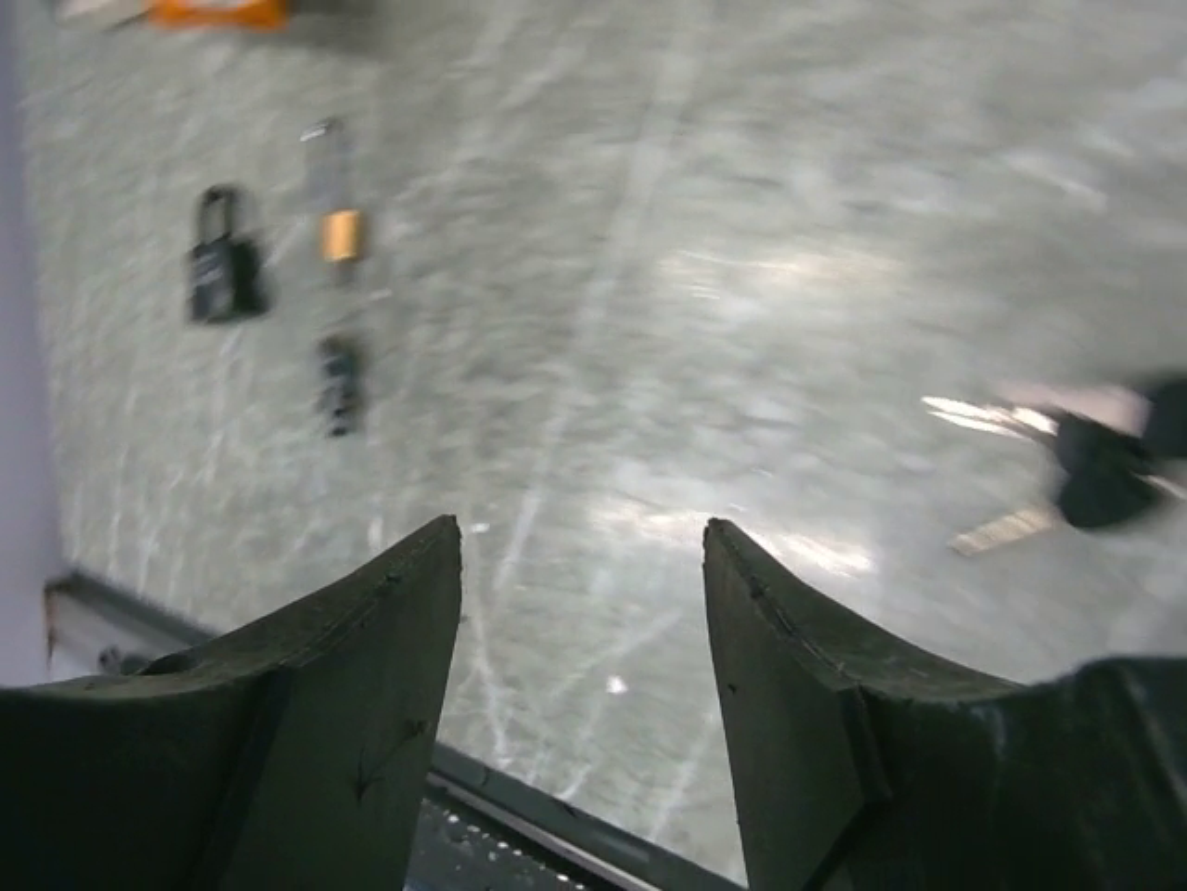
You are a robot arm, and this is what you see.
Q1. Which is safer from a crop that removes the top part of the photo, the padlock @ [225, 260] or the thin key @ [1015, 528]?
A1. The thin key.

Q2. Switching sharp focus from the padlock to the thin key @ [1015, 528], should the focus distance move nearer or farther?
A2. Nearer.

Q3. Suppose a robot labels objects in order along a horizontal pass, and the padlock gets a later label than the thin key @ [1015, 528]. Did it start at the right or left?
A3. Right.

Q4. With one ping from a sonar on the camera, would it pick up the echo off the thin key @ [1015, 528] after the one off the padlock?
A4. No.

Q5. In which direction, rightward or leftward from the camera, would a sideways sweep of the padlock bring it into contact with the thin key @ [1015, 528]?
A5. Rightward.

Q6. Suppose a haze effect is added that grows stronger toward the top of the picture; which of the thin key @ [1015, 528] or the padlock looks hazier?
A6. The padlock.

